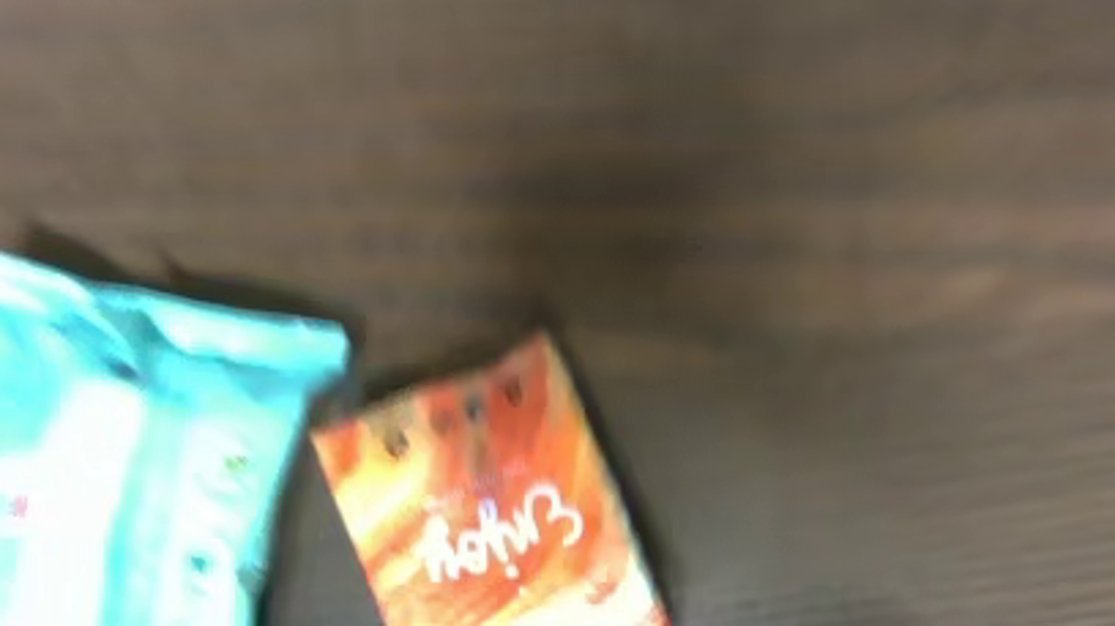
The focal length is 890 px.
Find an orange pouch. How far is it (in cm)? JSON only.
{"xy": [476, 496], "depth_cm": 16.8}
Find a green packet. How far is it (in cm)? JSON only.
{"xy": [124, 392], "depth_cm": 18.2}
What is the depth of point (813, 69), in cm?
20.6
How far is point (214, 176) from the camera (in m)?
0.21
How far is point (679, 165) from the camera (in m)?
0.20
